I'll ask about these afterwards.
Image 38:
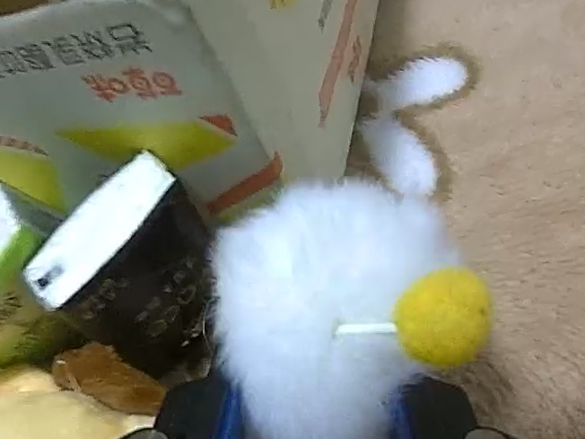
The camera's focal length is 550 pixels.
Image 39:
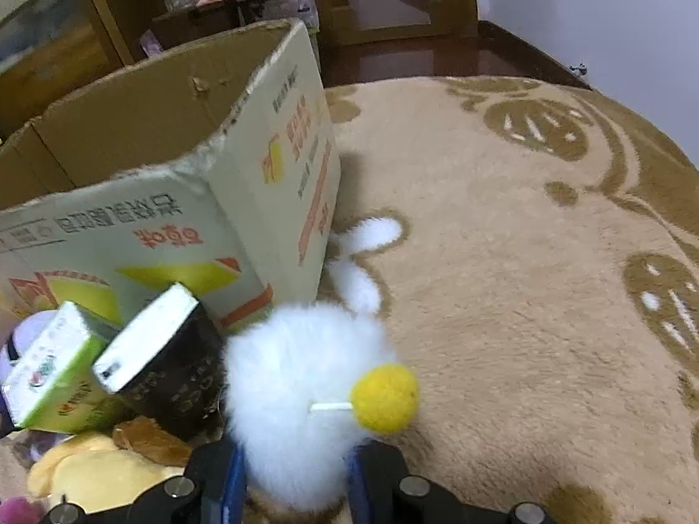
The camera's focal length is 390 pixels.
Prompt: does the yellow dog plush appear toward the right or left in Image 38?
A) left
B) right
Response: A

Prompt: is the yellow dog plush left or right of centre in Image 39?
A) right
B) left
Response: B

